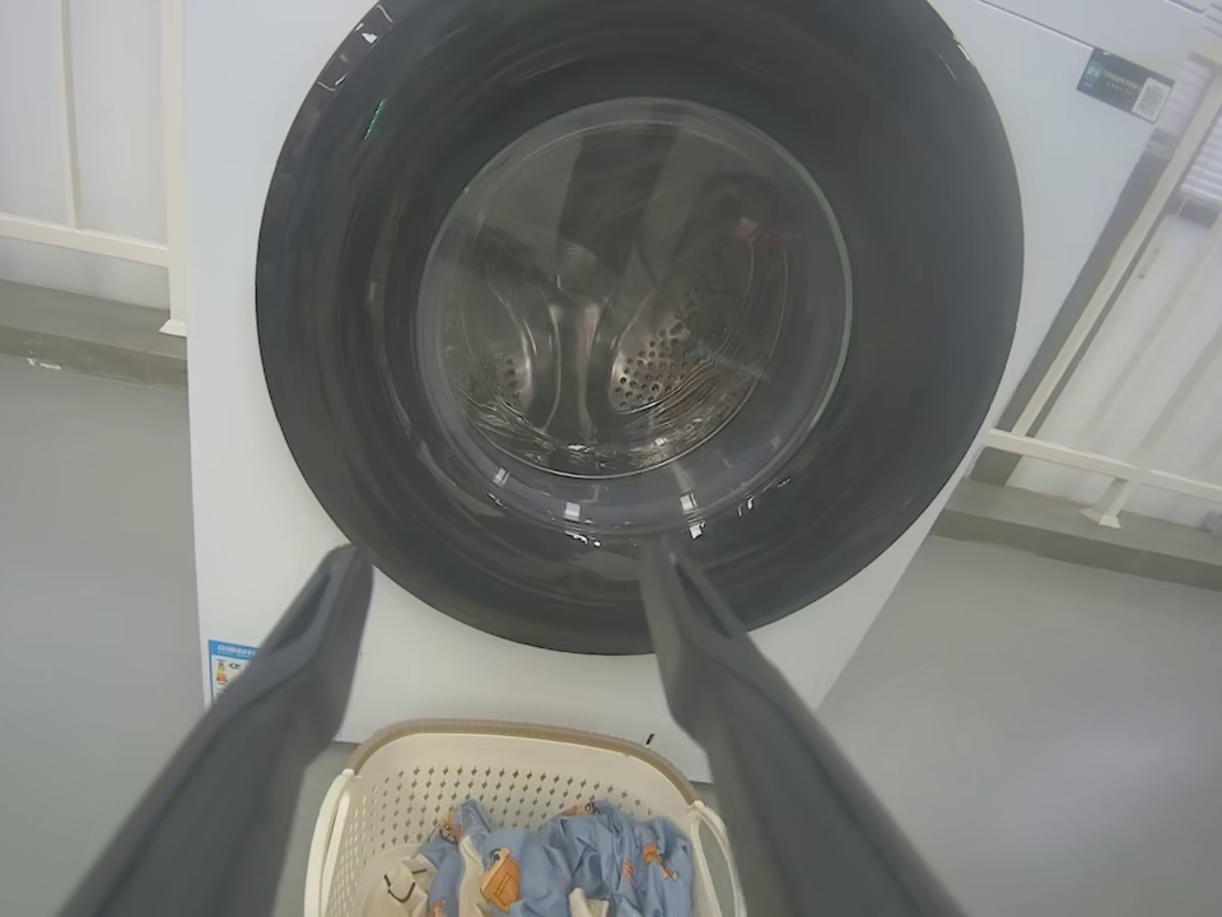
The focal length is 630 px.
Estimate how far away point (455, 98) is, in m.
0.35
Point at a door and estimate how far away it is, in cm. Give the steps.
Position in the image: (320, 320)
Opposite edges: (257, 327), (1015, 327)
Size in pixels = 1015 - 257 = 758 px
Physical size ~ 47.5 cm
Distance = focal length * physical size / size in pixels = 630 * 47.5 / 758 = 39.5 cm
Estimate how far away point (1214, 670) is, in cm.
118.2
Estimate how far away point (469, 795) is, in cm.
55.6
